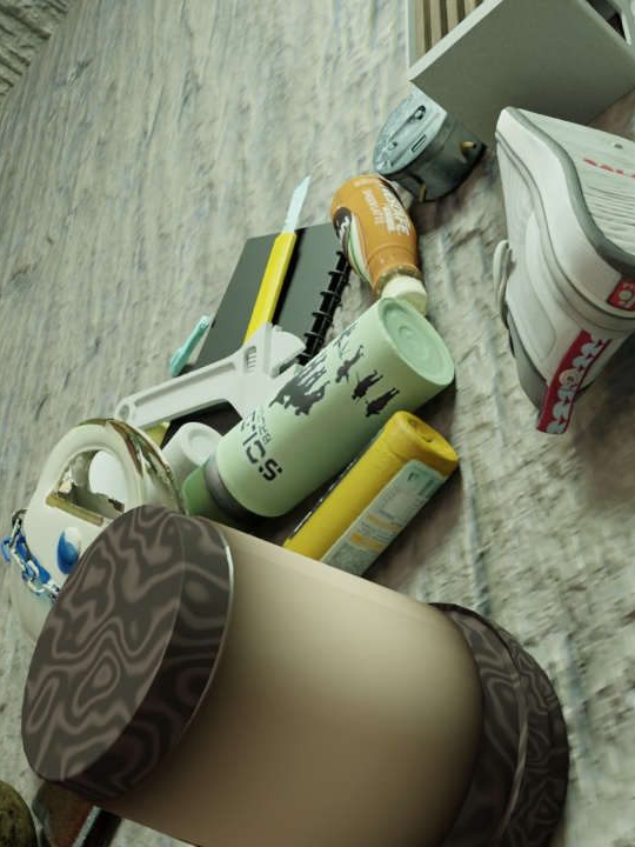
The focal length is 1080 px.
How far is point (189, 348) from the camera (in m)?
1.063
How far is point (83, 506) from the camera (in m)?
0.810
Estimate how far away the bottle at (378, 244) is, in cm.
83.7
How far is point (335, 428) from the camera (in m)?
0.753
